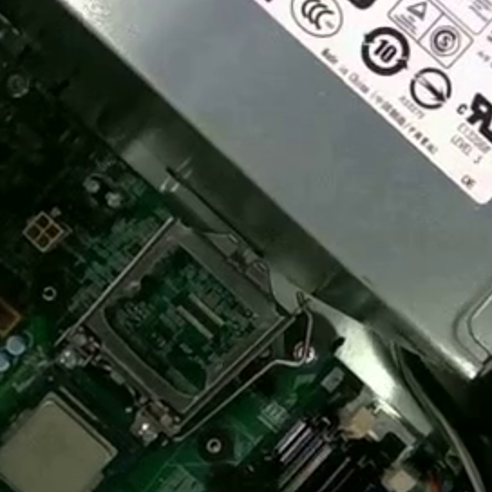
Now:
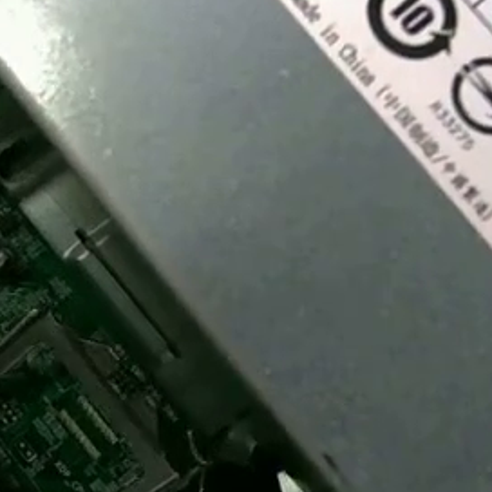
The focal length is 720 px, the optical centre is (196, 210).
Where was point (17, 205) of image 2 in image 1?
[119, 156]
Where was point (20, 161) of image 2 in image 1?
[114, 120]
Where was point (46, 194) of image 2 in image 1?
[139, 144]
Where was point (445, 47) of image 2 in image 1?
[404, 66]
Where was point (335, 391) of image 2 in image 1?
[366, 246]
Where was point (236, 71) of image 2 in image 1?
[298, 96]
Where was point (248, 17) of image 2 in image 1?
[301, 67]
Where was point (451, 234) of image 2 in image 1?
[416, 163]
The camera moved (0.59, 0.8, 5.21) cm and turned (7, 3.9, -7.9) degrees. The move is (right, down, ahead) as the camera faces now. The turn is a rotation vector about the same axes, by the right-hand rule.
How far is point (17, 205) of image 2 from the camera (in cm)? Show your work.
Match in image 1: (119, 156)
Lens distortion: small
Corrected for the turn = (119, 156) rotated by (-7, -3.9, 7.9) degrees = (72, 230)
Parallax in x = 72 - 17 = 55 px
Pixels from centre = 72 - 196 = -124 px
Depth = (focal length * move right - pixels from centre * move ahead) / parallax = (720 * 0.59 - (-124) * 5.21) / 55 = (424.8 - (-646.04)) / 55 = 1070.84 / 55 = 19.5 cm
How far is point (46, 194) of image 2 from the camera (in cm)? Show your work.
Match in image 1: (139, 144)
Lens distortion: small
Corrected for the turn = (139, 144) rotated by (-7, -3.9, 7.9) degrees = (93, 221)
Parallax in x = 93 - 46 = 47 px
Pixels from centre = 93 - 196 = -103 px
Depth = (focal length * move right - pixels from centre * move ahead) / parallax = (720 * 0.59 - (-103) * 5.21) / 47 = (424.8 - (-536.63)) / 47 = 961.43 / 47 = 20.5 cm
